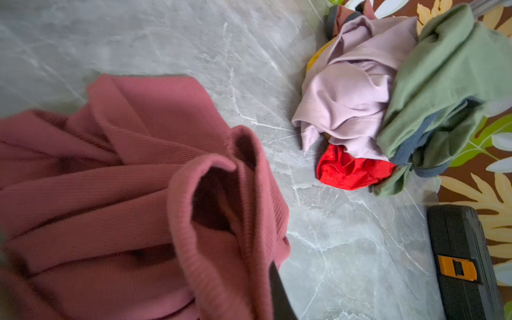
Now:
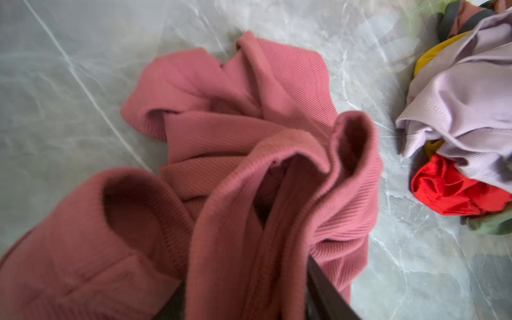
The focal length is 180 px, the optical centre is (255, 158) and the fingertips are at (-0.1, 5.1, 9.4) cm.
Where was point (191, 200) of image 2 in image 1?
[43, 272]
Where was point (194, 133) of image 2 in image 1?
[24, 205]
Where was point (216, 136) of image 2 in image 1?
[53, 200]
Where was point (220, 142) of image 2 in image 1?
[63, 204]
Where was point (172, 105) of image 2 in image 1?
out of view
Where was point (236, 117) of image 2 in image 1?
[80, 173]
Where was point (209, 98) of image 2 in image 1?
[55, 157]
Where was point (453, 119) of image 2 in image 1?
[330, 114]
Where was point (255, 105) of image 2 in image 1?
[112, 152]
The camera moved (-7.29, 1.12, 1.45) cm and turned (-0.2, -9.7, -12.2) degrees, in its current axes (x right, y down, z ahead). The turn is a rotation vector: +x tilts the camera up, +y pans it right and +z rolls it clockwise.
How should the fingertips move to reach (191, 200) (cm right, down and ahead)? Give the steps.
Same point in image 1: (43, 272)
Lens distortion: small
Corrected for the turn = (43, 272) rotated by (0.2, 9.7, 12.2) degrees = (89, 216)
Parallax in x = 89 - 191 = -102 px
Pixels from centre = 89 - 255 = -166 px
Depth = (focal length × move right - pixels from centre × move ahead) / parallax = (180 × (-7.29) - (-166) × 1.45) / (-102) = (-1312.2 - (-240.7)) / (-102) = -1071.5 / (-102) = 10.5 cm
Right of the camera ≈ -3.7 cm
Down from the camera ≈ 2.3 cm
Offset = (right, down, depth) - fingertips = (-3.7, 2.3, 10.5) - (-0.1, 5.1, 9.4) = (-3.6, -2.8, 1.1) cm
Between the fingers? no
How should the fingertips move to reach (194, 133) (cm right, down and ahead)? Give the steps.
Same point in image 1: (24, 205)
Lens distortion: small
Corrected for the turn = (24, 205) rotated by (0.2, 9.7, 12.2) degrees = (87, 158)
Parallax in x = 87 - 194 = -107 px
Pixels from centre = 87 - 255 = -168 px
Depth = (focal length × move right - pixels from centre × move ahead) / parallax = (180 × (-7.29) - (-168) × 1.45) / (-107) = (-1312.2 - (-243.6)) / (-107) = -1068.6 / (-107) = 10.0 cm
Right of the camera = (x - centre x) × depth / focal length = (194 - 255) × 10.0 / 180 = -3.4 cm
Down from the camera = (y - centre y) × depth / focal length = (133 - 158) × 10.0 / 180 = -1.4 cm
Offset = (right, down, depth) - fingertips = (-3.4, -1.4, 10.0) - (-0.1, 5.1, 9.4) = (-3.3, -6.5, 0.6) cm
Between the fingers? no
